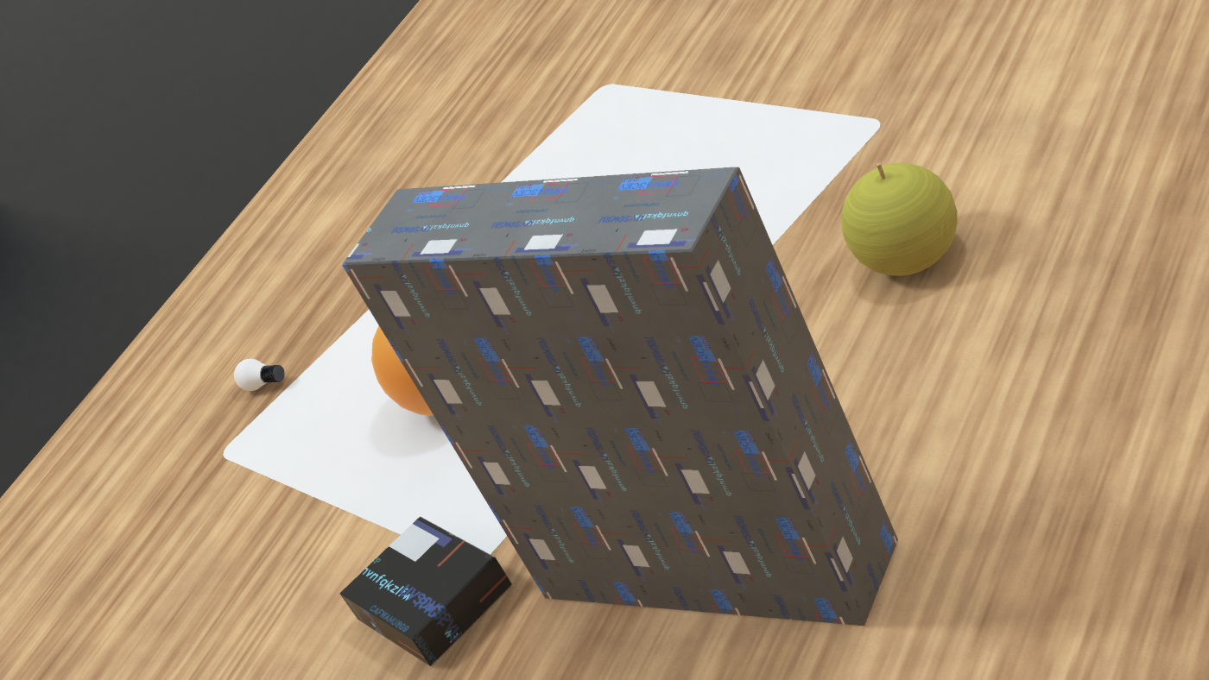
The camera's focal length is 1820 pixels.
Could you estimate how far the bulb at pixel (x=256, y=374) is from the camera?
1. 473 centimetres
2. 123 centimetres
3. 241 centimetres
2. 123 centimetres

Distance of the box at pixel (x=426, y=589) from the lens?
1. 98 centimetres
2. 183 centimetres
1. 98 centimetres

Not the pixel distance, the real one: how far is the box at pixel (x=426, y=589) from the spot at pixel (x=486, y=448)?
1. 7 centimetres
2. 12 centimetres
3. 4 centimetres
2. 12 centimetres

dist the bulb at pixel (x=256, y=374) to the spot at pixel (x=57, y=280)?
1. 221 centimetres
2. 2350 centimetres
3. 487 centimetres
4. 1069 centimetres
1. 221 centimetres

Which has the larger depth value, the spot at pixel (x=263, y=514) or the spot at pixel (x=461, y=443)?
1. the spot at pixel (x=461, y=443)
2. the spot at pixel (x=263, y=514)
2. the spot at pixel (x=263, y=514)

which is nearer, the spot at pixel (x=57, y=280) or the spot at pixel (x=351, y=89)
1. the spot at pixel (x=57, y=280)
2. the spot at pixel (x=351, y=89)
2. the spot at pixel (x=351, y=89)

